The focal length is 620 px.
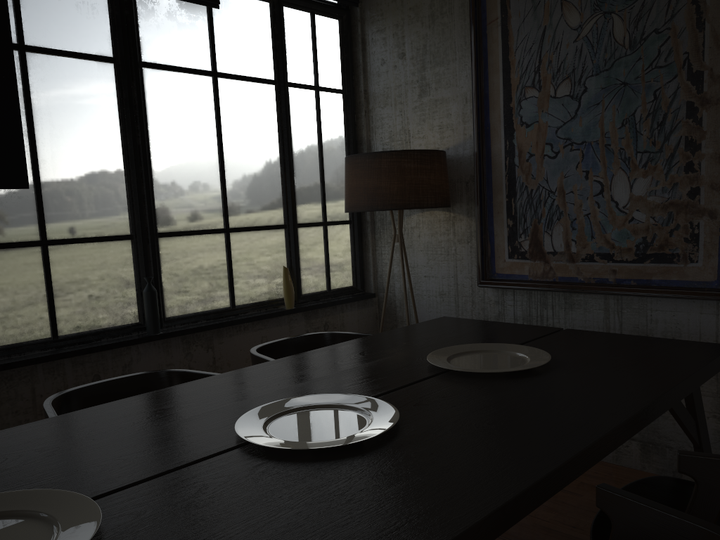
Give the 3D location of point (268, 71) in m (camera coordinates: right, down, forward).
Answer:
(-0.66, -1.56, 4.45)

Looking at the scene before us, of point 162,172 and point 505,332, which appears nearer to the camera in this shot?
point 505,332

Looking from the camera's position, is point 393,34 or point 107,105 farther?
point 393,34

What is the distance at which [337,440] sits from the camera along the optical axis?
183cm

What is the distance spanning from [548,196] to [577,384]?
197 centimetres

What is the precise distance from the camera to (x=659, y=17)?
134 inches

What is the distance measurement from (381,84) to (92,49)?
219cm

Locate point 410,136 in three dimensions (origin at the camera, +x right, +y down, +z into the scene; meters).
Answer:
(0.39, -1.18, 4.78)

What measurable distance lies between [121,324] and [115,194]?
0.78 meters

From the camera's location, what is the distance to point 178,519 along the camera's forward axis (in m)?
1.42

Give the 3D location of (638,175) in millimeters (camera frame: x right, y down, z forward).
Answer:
(1600, -660, 3586)

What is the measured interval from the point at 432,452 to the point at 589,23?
3.03 m

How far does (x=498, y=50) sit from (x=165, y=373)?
2.93 meters

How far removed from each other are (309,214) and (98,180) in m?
1.63

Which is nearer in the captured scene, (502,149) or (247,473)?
(247,473)

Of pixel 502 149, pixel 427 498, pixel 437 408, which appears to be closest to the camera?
pixel 427 498

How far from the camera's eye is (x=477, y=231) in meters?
4.32

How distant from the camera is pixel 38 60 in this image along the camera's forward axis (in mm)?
3369

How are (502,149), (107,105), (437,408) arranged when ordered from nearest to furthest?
(437,408) < (107,105) < (502,149)

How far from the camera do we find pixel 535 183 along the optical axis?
4041 millimetres

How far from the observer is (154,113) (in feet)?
12.7

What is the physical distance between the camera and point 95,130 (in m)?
3.61

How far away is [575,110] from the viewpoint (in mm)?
3793
